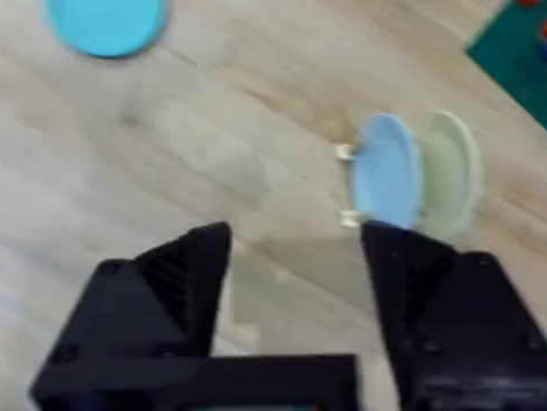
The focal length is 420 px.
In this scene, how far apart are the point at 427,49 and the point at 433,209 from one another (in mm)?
190

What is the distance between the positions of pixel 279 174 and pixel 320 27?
165 millimetres

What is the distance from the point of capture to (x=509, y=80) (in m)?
0.453

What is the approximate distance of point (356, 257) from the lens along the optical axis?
42.9 centimetres

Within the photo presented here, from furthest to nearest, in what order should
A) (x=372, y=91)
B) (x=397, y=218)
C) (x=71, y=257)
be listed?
(x=372, y=91) → (x=71, y=257) → (x=397, y=218)

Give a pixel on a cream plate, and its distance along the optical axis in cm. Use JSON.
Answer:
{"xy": [451, 169], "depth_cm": 35.8}

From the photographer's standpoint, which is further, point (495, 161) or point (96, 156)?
point (495, 161)

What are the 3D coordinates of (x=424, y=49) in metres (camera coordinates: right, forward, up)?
(0.167, 0.451, 0.172)

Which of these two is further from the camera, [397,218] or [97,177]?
[97,177]

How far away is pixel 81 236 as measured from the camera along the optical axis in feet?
1.352

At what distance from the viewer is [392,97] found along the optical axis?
1.457 ft

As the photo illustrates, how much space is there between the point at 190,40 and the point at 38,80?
15.4 centimetres

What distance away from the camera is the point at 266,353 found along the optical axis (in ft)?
1.366

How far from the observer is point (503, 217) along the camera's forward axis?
0.444 m

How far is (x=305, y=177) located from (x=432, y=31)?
219mm

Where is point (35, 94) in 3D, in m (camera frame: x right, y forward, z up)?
(-0.232, 0.418, 0.109)

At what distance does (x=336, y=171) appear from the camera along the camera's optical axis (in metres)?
0.434

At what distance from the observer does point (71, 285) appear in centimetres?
40.9
